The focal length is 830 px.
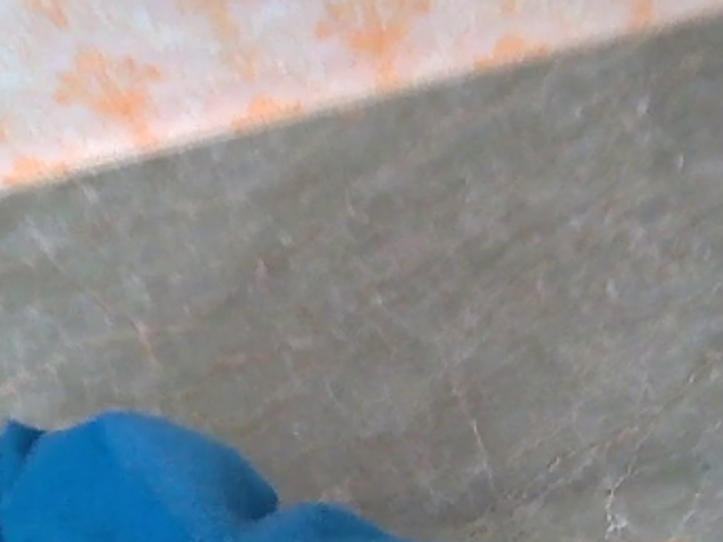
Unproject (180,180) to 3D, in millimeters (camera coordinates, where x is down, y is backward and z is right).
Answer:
(-48, -460, -98)

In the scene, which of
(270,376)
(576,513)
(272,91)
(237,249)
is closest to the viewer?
(576,513)

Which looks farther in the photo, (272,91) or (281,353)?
(272,91)

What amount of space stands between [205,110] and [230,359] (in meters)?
0.150

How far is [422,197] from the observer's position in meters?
0.422

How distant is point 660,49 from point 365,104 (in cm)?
15.7

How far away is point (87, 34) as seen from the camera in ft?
1.378

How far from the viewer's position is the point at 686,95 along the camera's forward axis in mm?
417

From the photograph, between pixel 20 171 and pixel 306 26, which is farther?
pixel 20 171

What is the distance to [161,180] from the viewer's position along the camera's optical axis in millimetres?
463

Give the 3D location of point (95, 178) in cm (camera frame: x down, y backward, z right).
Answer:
(-5.1, -47.4, -14.8)

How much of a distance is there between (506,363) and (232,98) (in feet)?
0.706

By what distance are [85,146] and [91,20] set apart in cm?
8.8

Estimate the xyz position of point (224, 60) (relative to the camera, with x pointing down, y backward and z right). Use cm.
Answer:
(-10.8, -44.5, -7.1)

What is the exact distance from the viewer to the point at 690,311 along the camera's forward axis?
36.5 centimetres

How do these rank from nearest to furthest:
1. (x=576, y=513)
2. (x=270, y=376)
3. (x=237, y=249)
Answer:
(x=576, y=513) < (x=270, y=376) < (x=237, y=249)

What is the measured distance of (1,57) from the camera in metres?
0.426

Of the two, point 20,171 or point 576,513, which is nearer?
point 576,513

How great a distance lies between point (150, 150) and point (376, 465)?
226mm

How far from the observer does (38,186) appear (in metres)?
0.480

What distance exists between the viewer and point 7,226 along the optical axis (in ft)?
1.544

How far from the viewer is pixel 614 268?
38.2 cm

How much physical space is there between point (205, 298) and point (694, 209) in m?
0.243
